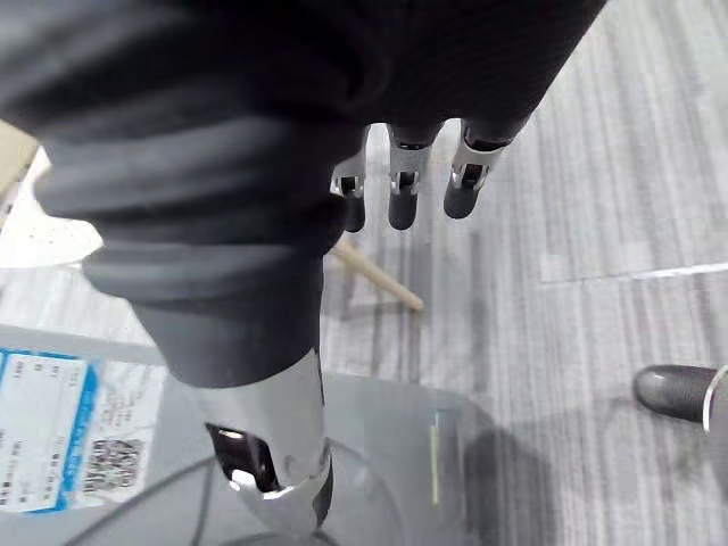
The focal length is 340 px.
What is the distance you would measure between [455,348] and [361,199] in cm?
53.1

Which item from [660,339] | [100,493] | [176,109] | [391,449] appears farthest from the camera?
[660,339]

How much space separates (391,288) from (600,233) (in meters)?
0.354

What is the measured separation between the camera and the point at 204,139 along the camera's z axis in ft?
0.139

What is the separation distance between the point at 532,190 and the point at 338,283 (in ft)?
1.473

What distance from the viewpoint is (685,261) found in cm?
48.5

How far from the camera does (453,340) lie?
0.633m

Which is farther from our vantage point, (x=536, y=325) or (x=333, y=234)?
(x=536, y=325)

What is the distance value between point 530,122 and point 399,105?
757 millimetres

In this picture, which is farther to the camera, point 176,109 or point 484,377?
point 484,377

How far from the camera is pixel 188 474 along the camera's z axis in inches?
7.57

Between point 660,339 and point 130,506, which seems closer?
point 130,506

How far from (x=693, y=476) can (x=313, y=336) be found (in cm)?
59.7

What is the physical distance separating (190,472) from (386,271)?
0.604 m

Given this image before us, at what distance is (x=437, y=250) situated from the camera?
708mm

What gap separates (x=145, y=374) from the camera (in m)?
0.185

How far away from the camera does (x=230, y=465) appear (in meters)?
0.079

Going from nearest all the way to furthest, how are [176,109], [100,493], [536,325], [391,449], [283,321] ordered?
1. [176,109]
2. [283,321]
3. [100,493]
4. [391,449]
5. [536,325]

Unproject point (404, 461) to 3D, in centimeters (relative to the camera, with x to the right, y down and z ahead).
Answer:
(5.6, 20.6, 40.0)

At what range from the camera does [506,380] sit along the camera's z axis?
0.564m

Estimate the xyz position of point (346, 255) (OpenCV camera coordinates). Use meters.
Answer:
(-0.016, -0.050, 0.573)

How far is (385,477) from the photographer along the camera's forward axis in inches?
14.14

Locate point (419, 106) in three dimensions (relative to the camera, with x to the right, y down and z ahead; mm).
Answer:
(12, -36, 68)
